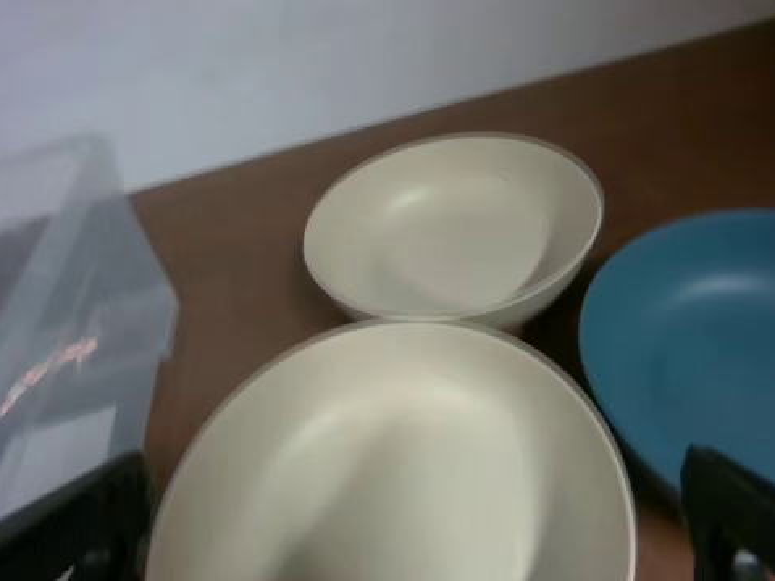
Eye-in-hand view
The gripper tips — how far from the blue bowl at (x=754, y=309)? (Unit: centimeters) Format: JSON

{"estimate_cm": 30.3}

